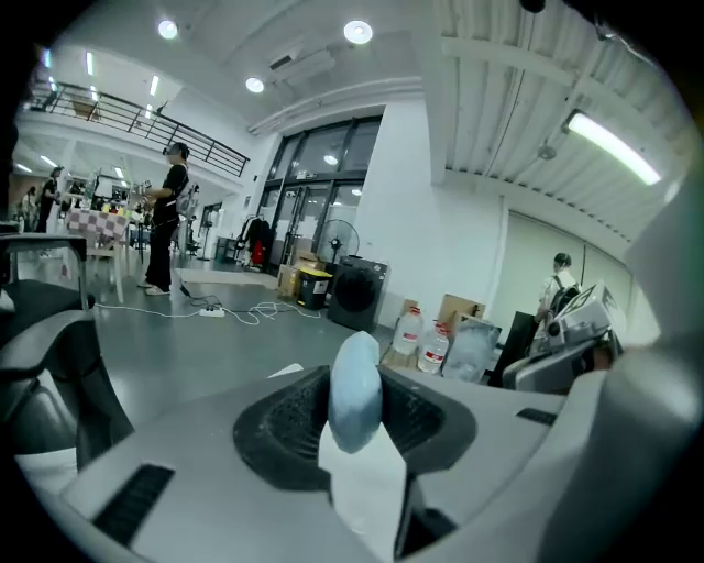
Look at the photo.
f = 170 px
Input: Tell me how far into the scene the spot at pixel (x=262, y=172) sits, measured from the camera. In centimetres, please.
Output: 441.0 centimetres
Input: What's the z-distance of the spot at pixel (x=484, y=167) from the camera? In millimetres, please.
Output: 1765 millimetres
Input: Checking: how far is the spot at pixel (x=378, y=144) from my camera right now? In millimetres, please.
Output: 2730 millimetres
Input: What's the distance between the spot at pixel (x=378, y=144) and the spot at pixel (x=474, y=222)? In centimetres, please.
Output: 237.6 centimetres
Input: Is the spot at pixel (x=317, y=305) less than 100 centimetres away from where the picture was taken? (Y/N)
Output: N
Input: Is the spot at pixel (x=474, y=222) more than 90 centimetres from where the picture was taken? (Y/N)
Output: Y
